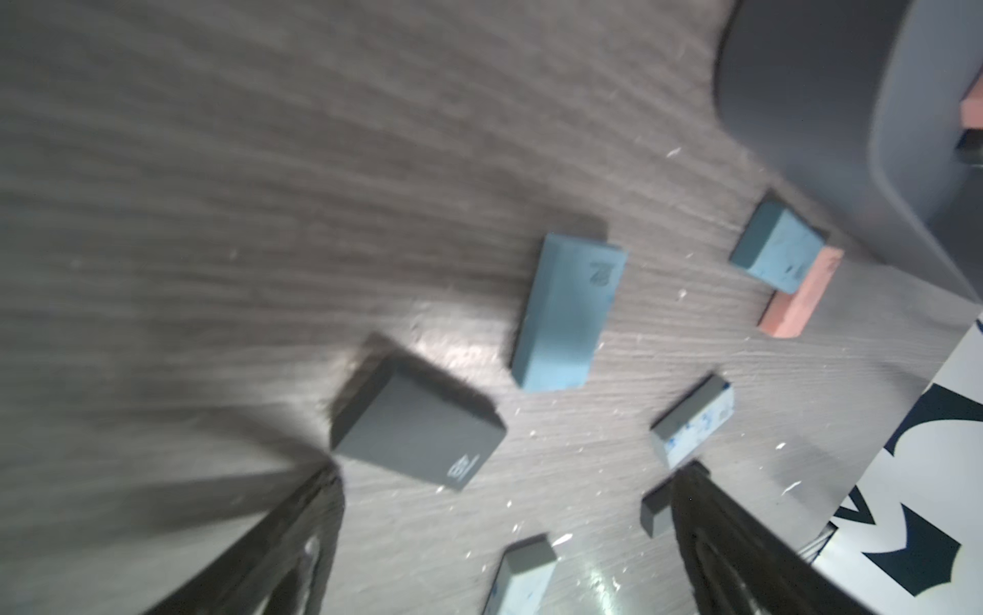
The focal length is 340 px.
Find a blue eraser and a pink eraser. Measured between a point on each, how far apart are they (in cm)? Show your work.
Blue eraser: at (581, 265), depth ≈ 9.3 cm
Pink eraser: at (790, 310), depth ≈ 16.2 cm
Gap in the image plane ≈ 11.6 cm
Depth gap = 16.2 - 9.3 = 6.9 cm
Straight-line distance = sqrt(gap in the image plane^2 + depth gap^2) = sqrt(11.6^2 + 6.9^2) = 13.5 cm
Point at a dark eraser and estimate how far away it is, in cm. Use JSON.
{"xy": [421, 426], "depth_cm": 9.3}
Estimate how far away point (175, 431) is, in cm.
7.4
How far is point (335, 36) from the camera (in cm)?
6.0
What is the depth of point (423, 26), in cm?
6.6
